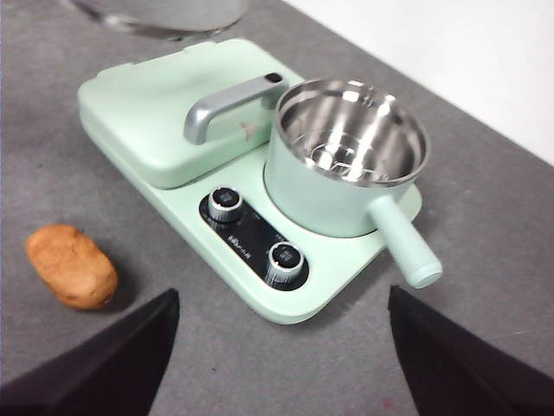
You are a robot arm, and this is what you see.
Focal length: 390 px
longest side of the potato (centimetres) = 9.1
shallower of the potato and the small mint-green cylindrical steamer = potato
